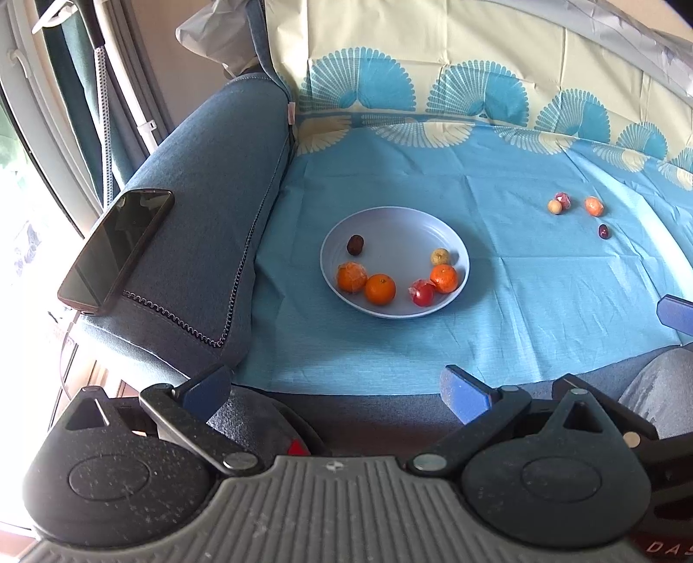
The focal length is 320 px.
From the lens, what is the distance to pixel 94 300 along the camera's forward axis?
22.5cm

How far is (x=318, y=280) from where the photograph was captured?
16.63 inches

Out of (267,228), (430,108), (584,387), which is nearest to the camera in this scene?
(584,387)

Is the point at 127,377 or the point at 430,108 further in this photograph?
the point at 430,108

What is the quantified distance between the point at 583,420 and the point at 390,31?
29.89 inches

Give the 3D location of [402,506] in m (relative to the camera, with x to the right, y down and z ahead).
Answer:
(0.012, 0.039, 0.048)

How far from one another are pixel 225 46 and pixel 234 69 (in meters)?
0.071

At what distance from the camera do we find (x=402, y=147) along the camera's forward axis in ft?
2.057

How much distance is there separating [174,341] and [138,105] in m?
0.705

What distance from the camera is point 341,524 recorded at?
0.143 ft

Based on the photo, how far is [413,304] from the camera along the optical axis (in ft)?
1.267

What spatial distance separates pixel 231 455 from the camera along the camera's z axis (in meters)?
0.062

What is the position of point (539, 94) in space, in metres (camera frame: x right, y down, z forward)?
(0.496, -0.478, 0.567)

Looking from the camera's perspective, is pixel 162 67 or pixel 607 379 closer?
pixel 607 379

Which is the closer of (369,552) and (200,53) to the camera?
(369,552)

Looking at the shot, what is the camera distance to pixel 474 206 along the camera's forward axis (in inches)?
19.77

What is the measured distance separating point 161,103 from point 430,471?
116.4 cm

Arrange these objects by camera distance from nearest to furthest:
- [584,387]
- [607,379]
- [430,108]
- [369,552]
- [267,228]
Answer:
[369,552] → [584,387] → [607,379] → [267,228] → [430,108]

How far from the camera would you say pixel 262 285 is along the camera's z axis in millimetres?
426

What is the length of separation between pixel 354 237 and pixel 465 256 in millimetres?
156

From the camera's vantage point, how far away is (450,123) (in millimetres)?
653

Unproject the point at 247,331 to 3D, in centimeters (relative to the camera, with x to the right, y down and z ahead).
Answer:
(-10.4, 4.8, 35.9)

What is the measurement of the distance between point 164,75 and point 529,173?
3.541 ft
